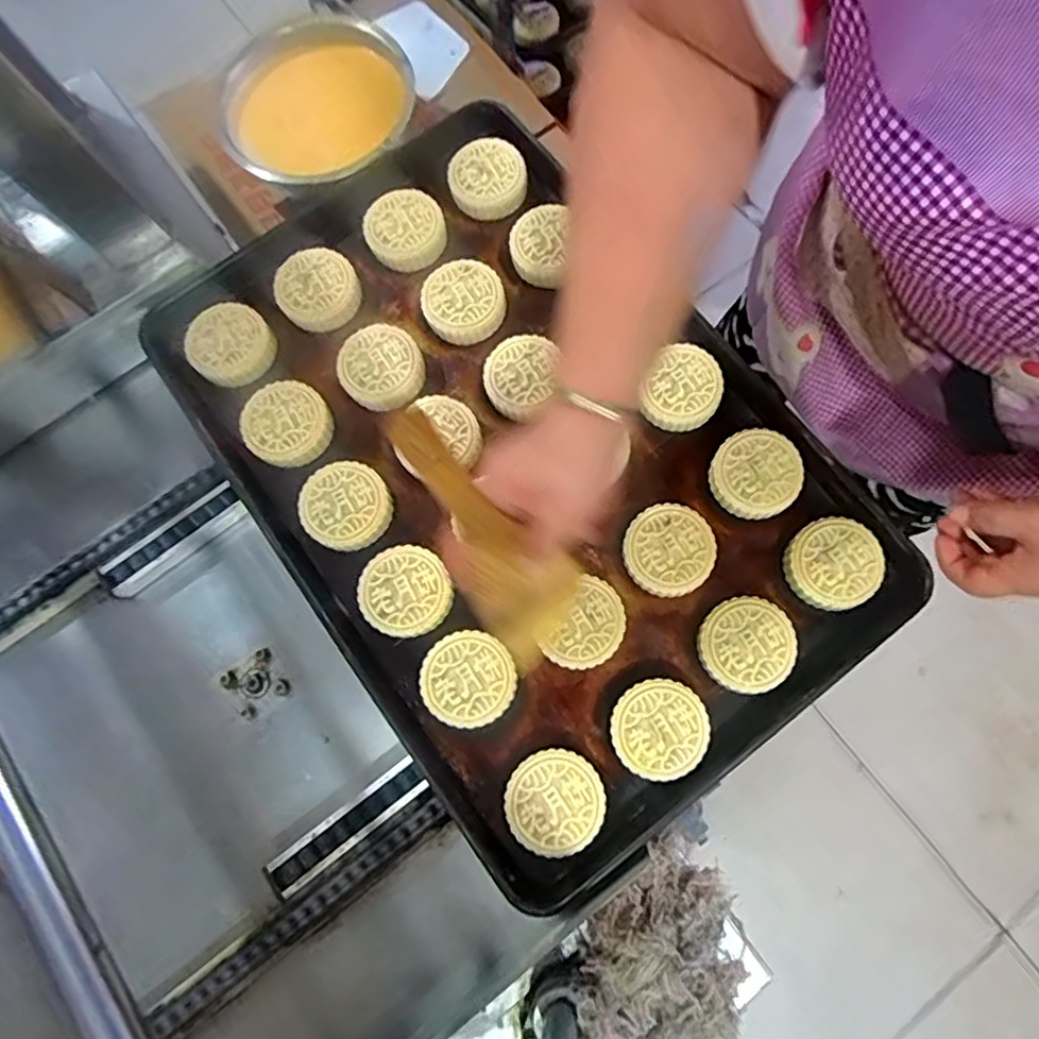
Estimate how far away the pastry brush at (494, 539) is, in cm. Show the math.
Opposite edges: (388, 415), (557, 629)
True size parallel to the image plane ≈ 17.6 cm
Apparent size = √((557 - 388)² + (629 - 415)²) = 273 px
Focal length ≈ 640 px
Distance from the camera = focal length × true size / apparent size = 640 × 17.6 / 273 = 41.3 cm
